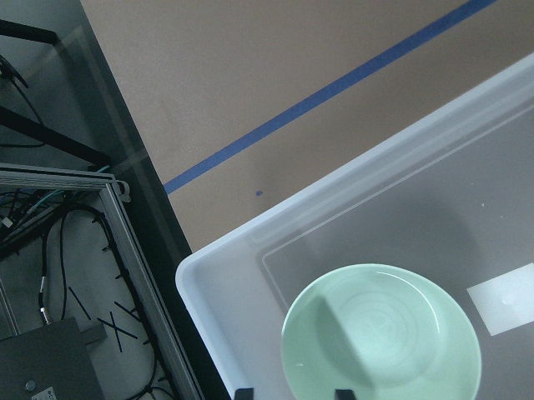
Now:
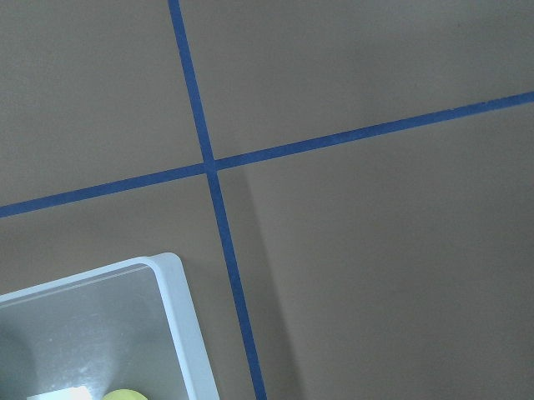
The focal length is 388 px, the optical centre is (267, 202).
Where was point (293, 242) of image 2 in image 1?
out of view
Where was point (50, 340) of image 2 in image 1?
[482, 206]
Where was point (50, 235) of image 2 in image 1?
[443, 72]
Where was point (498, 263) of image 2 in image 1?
out of view
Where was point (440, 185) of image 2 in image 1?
out of view
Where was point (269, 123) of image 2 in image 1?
out of view
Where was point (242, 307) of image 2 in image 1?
out of view
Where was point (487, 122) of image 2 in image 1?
out of view
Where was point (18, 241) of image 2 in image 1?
[403, 93]
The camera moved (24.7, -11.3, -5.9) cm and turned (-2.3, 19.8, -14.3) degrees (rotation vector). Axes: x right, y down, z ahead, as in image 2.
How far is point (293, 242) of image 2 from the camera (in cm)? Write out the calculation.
Same point in image 1: out of view, so can't triangulate
Estimated depth ≈ 36.4 cm
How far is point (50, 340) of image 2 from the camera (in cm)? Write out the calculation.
Same point in image 1: (482, 206)
Lens distortion: small
Corrected for the turn = (482, 206) rotated by (2.3, -19.8, 14.3) degrees = (326, 222)
Parallax in x = 326 - 50 = 276 px
Pixels from centre = 326 - 267 = 59 px
Depth = (focal length · move right - pixels from centre · move ahead) / parallax = (388 · 24.7 - 59 · (-5.9)) / 276 = (9583.6 - (-348.1)) / 276 = 9931.7 / 276 = 36.0 cm
